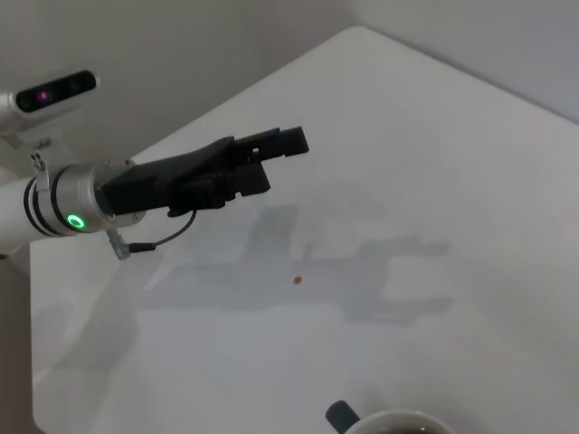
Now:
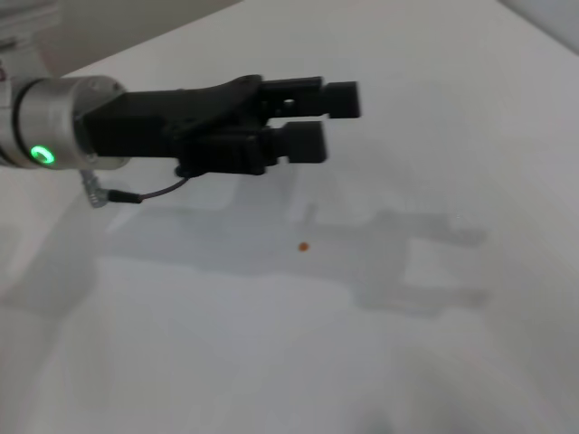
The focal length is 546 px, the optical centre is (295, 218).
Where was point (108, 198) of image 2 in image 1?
[129, 250]
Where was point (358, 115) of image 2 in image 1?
[306, 150]
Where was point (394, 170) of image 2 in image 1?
[372, 205]
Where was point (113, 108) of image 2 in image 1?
[124, 178]
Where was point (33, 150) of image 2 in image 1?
[69, 218]
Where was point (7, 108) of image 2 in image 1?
[47, 190]
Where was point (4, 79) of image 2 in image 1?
[43, 169]
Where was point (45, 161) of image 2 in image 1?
[79, 226]
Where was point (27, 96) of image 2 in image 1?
[61, 179]
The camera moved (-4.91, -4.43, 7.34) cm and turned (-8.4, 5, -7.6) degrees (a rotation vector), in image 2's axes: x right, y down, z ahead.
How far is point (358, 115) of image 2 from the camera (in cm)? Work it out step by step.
In image 1: (306, 150)
Lens distortion: small
Corrected for the turn = (306, 150) rotated by (8.4, -5, 7.6) degrees = (273, 66)
Shift in x = 273 - 358 = -85 px
Pixels from centre = 273 - 295 = -22 px
Depth = (focal length · move right - pixels from centre · move ahead) / shift = (546 · (-4.91) - (-22) · 7.34) / (-85) = (-2680.86 - (-161.48)) / (-85) = -2519.38 / (-85) = 29.6 cm
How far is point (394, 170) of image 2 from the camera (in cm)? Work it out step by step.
In image 1: (372, 205)
Lens distortion: small
Corrected for the turn = (372, 205) rotated by (8.4, -5, 7.6) degrees = (331, 132)
Shift in x = 331 - 394 = -63 px
Pixels from centre = 331 - 295 = 36 px
Depth = (focal length · move right - pixels from centre · move ahead) / shift = (546 · (-4.91) - 36 · 7.34) / (-63) = (-2680.86 - 264.24) / (-63) = -2945.1 / (-63) = 46.7 cm
